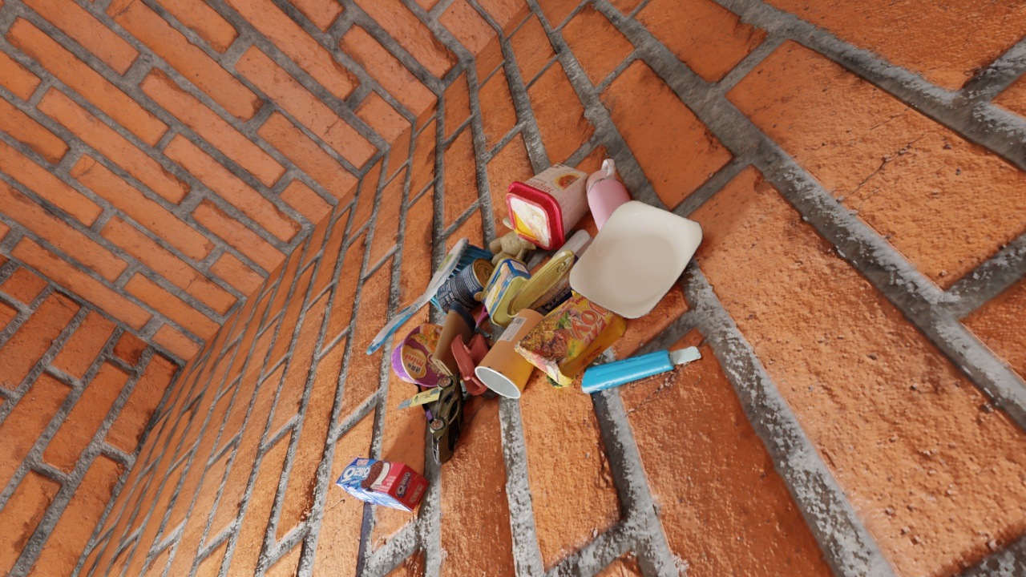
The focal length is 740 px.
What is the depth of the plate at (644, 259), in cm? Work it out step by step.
Edges: (669, 211), (600, 306)
True size ~ 16.2 cm
Apparent size = sqrt((669 - 600)**2 + (306 - 211)**2) = 117 px
Distance = focal length * true size / apparent size = 740 * 16.2 / 117 = 102.5 cm
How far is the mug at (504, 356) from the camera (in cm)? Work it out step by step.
Edges: (543, 316), (489, 388)
True size ~ 13.7 cm
Apparent size = sqrt((543 - 489)**2 + (388 - 316)**2) = 90 px
Distance = focal length * true size / apparent size = 740 * 13.7 / 90 = 112.6 cm
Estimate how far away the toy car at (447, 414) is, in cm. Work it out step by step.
Edges: (449, 376), (442, 463)
True size ~ 13.7 cm
Apparent size = sqrt((449 - 442)**2 + (463 - 376)**2) = 87 px
Distance = focal length * true size / apparent size = 740 * 13.7 / 87 = 116.5 cm
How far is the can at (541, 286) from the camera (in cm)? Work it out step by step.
Edges: (510, 315), (576, 255)
True size ~ 14.2 cm
Apparent size = sqrt((576 - 510)**2 + (315 - 255)**2) = 89 px
Distance = focal length * true size / apparent size = 740 * 14.2 / 89 = 118.1 cm
